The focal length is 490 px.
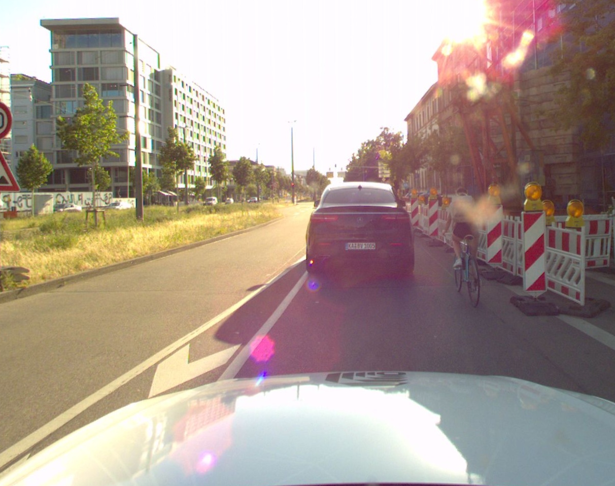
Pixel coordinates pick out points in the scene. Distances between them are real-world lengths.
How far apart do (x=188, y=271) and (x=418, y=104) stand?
52339 millimetres

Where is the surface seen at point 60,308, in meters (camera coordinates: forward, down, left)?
(7.17, 0.83, 3.25)

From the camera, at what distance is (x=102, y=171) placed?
170 feet

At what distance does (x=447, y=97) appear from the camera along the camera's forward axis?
43831 mm

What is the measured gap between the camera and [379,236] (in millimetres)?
8327

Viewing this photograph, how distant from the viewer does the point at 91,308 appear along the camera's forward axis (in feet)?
23.8

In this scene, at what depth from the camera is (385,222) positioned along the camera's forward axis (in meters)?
8.30

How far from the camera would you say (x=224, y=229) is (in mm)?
18056

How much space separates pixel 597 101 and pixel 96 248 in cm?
1196

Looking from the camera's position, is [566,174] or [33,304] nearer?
[33,304]

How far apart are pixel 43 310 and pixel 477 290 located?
5.94 metres

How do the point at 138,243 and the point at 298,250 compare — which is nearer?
the point at 298,250

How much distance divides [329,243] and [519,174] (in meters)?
9.80

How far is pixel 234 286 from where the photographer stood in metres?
8.33

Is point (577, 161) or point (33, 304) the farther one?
point (577, 161)

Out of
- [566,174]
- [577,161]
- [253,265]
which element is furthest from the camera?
[577,161]

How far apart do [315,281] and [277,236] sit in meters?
9.45

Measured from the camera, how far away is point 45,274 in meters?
9.11

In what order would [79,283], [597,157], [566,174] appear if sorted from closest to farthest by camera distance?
[79,283] < [566,174] < [597,157]

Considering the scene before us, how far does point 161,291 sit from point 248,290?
4.50 feet

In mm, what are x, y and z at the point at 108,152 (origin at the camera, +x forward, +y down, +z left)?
(21258, -3792, 8132)

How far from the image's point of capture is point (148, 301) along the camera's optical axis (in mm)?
7441

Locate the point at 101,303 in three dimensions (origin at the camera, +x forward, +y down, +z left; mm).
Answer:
(7494, 799, 2861)
